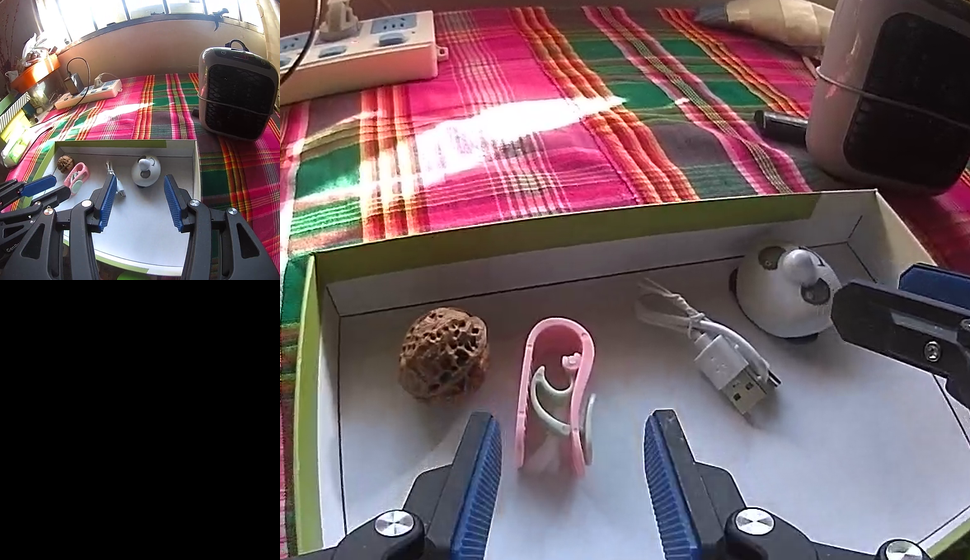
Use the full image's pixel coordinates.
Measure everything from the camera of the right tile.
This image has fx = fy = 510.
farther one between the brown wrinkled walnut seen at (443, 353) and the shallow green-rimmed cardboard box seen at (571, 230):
The shallow green-rimmed cardboard box.
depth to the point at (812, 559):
7 centimeters.
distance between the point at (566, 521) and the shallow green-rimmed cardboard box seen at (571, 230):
10 centimeters.
